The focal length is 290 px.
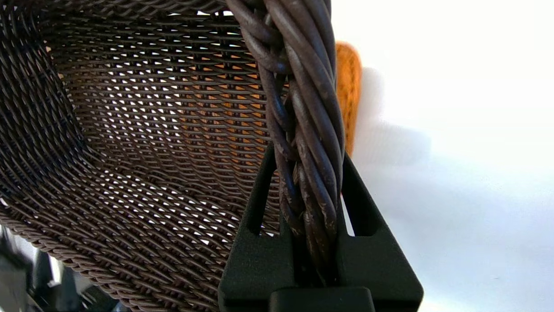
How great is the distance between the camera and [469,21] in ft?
1.23

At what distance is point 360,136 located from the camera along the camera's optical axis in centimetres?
44.8

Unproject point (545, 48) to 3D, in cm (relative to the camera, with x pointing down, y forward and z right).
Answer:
(-12.4, 33.7, 30.8)

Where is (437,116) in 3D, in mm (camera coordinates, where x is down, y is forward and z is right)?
(-53, 394, 217)

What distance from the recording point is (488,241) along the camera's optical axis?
36.4 centimetres

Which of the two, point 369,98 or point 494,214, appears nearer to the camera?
point 494,214

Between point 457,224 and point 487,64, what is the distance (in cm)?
20.6

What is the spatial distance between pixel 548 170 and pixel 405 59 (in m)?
0.22

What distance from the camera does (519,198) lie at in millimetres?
348

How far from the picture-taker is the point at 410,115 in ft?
1.35

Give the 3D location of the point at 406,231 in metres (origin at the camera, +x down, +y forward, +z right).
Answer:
(0.107, 0.413, 0.184)

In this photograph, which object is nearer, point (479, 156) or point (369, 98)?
point (479, 156)

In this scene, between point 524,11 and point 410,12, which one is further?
point 410,12

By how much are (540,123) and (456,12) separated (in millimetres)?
171

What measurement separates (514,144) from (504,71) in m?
0.09

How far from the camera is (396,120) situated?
421mm

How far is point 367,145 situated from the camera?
443mm

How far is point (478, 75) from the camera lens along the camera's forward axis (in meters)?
0.37

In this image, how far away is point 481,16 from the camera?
368mm

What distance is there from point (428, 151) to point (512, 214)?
0.12 m

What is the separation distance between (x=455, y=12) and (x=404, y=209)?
0.891ft
